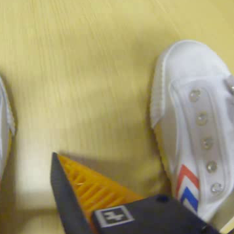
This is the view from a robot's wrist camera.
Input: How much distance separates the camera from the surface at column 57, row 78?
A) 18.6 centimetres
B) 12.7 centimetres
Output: A) 18.6 centimetres
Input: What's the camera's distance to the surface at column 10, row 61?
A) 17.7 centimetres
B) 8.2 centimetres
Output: A) 17.7 centimetres
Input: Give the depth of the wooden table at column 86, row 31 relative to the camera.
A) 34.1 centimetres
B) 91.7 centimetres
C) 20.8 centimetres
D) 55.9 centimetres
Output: C) 20.8 centimetres
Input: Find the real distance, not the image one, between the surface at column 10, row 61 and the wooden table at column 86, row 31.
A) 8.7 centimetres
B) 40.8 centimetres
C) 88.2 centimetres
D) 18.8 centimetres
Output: A) 8.7 centimetres
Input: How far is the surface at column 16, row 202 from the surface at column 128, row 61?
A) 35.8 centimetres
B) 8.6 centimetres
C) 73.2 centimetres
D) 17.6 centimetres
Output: D) 17.6 centimetres
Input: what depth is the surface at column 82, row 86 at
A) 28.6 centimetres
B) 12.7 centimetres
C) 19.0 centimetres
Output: C) 19.0 centimetres
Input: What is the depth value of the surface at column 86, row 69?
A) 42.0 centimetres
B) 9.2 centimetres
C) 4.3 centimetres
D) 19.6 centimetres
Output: D) 19.6 centimetres
